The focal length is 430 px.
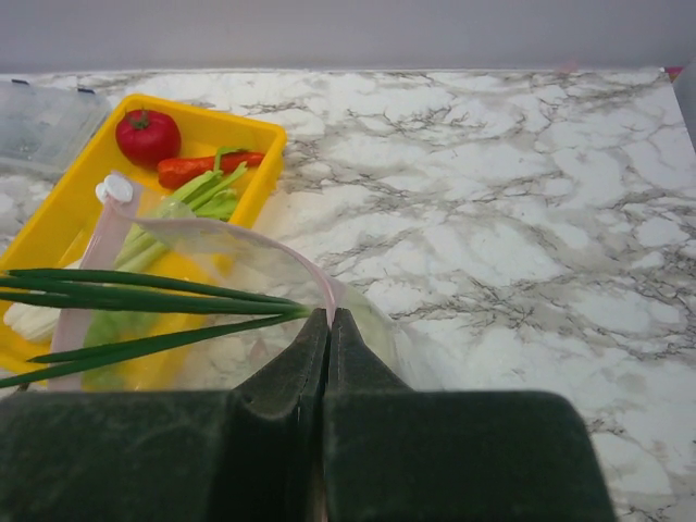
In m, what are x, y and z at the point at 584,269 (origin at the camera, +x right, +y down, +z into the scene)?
(0.270, 0.007, 0.490)

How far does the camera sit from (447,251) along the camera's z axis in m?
0.513

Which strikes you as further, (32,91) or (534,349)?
(32,91)

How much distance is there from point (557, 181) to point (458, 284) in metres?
0.199

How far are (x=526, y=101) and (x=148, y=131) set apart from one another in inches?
20.55

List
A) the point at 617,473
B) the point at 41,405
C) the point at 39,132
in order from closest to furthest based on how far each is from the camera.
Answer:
the point at 41,405, the point at 617,473, the point at 39,132

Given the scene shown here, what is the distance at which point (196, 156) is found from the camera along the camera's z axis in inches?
23.30

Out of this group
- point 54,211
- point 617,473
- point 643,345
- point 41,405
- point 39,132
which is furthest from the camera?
point 39,132

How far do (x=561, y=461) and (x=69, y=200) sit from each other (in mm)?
628

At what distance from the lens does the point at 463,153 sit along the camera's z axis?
0.576m

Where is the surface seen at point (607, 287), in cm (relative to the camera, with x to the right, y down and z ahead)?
(29.0, 2.8, 47.8)

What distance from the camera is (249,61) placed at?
67.6cm

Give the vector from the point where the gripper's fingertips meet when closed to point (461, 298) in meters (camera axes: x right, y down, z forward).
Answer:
(0.132, 0.020, 0.337)

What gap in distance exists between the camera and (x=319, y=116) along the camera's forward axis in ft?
2.048

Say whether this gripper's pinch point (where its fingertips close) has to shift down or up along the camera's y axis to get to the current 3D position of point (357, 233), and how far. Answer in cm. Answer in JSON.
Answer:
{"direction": "up", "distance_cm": 5.7}

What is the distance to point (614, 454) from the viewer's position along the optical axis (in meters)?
0.405

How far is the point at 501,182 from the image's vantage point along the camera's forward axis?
0.551m

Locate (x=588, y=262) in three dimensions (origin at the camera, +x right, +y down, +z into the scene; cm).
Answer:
(27.7, -0.1, 49.3)

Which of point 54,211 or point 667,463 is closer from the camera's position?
point 667,463

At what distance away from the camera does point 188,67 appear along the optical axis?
2.279 ft

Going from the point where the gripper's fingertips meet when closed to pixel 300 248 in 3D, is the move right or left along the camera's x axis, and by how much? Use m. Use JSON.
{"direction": "left", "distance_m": 0.056}

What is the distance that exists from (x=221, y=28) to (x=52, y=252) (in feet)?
1.294

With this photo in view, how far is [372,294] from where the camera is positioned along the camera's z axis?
49.6 centimetres

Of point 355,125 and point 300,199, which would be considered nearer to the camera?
point 300,199

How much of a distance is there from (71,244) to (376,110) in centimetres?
45.2

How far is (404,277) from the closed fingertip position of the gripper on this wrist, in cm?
35.9

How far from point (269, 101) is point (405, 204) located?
0.276 metres
